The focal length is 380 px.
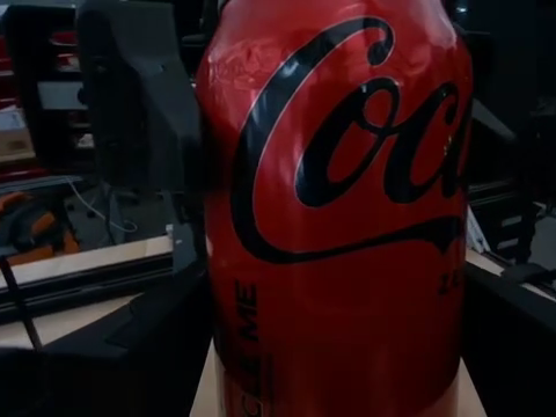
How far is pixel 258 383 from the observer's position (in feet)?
0.259

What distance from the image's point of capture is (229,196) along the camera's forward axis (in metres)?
0.076

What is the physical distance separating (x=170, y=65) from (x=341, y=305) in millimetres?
78

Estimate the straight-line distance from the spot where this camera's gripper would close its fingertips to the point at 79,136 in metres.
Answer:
0.114

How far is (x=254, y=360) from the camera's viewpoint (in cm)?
7.9

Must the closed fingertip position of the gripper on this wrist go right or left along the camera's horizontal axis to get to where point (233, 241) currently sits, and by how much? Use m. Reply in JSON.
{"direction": "left", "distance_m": 0.025}

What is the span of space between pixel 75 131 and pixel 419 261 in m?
0.138

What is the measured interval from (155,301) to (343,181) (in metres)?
0.044

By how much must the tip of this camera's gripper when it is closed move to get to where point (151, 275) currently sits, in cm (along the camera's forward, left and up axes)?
(43.6, 19.7, -7.5)

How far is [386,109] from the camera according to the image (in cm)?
6.7

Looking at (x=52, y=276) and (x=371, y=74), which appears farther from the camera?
(x=52, y=276)

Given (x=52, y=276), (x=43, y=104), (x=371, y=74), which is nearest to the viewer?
(x=371, y=74)

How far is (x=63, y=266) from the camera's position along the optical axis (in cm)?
60.3

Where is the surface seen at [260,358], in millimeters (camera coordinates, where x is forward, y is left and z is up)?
(78, 4, -31)

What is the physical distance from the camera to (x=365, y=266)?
0.070m

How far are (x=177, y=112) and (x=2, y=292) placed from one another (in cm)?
60.0

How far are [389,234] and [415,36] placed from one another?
0.037 meters

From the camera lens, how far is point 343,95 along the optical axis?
0.217 ft

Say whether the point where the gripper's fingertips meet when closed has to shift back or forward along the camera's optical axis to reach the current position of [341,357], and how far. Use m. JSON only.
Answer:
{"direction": "back", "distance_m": 0.036}

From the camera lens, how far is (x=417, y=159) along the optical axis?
0.069 meters

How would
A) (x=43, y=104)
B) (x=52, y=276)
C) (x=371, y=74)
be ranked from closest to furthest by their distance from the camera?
(x=371, y=74), (x=43, y=104), (x=52, y=276)

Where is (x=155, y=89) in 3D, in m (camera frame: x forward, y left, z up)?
(0.088, 0.028, 0.027)

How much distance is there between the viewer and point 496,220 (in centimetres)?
66.6

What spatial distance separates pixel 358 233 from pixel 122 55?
86 millimetres

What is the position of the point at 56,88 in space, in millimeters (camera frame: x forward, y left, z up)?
(136, 78, 42)

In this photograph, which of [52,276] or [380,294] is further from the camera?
[52,276]

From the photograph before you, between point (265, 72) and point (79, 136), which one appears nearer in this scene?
point (265, 72)
